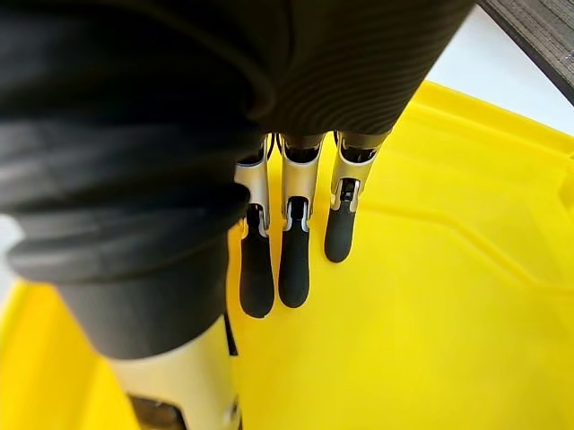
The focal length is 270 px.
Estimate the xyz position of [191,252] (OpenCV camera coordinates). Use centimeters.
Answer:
(-1.7, 0.5, 5.1)

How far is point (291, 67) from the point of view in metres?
0.054

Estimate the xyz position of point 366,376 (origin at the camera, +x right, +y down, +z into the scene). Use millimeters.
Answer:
(49, 85, 151)

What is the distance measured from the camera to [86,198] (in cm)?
4.2

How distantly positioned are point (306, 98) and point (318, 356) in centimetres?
13.3

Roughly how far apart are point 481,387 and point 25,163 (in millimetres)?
233

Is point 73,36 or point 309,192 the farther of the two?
point 309,192

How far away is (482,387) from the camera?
6.53 inches

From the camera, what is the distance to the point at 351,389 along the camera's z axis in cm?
14.7

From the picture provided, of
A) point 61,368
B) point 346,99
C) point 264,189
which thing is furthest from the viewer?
point 264,189

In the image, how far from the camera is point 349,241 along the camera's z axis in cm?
15.9

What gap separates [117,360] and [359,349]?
135mm

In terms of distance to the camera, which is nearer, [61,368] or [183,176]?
[183,176]

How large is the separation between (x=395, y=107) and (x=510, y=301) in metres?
0.201

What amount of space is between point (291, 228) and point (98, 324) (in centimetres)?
9.8

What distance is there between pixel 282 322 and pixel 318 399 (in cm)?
4.2

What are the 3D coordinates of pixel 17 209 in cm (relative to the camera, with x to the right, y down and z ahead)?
(-4.1, -0.3, 4.2)

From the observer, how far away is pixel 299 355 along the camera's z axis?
0.475ft

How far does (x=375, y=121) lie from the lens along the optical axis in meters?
0.078

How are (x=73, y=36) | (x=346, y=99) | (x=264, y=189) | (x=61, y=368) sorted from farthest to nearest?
1. (x=264, y=189)
2. (x=61, y=368)
3. (x=346, y=99)
4. (x=73, y=36)

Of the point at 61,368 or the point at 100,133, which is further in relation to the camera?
the point at 61,368

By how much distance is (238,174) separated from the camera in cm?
12.2

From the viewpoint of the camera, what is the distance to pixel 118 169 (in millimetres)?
41
